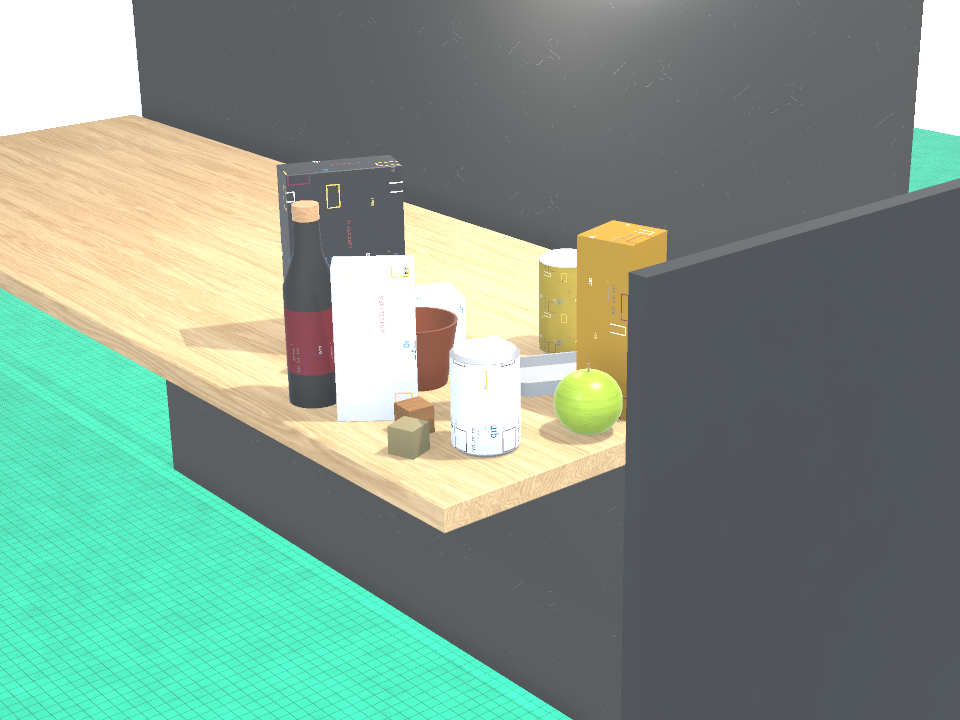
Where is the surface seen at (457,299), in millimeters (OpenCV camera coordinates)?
(-27, -72, 1955)

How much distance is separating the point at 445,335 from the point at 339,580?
1381mm

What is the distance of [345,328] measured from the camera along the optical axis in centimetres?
177.5

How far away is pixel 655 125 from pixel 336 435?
714 mm

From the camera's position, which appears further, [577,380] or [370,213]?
[370,213]

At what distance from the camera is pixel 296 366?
1.840 metres

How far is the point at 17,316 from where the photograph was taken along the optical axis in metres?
4.651

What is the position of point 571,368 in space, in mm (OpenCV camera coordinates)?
(109, 10, 1950)

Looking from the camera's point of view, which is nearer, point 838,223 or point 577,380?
point 838,223

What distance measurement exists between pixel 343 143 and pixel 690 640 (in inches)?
61.42

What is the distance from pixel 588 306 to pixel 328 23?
3.826 feet

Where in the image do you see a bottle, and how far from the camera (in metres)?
(309, 314), 1.813 metres

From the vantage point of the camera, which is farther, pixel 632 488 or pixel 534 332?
pixel 534 332

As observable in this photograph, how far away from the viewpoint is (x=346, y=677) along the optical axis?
2829mm

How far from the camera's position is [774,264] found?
4.550 ft

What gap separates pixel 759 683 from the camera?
1.539 metres

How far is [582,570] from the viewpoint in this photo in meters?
2.581

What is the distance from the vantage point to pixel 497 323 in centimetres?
211.3
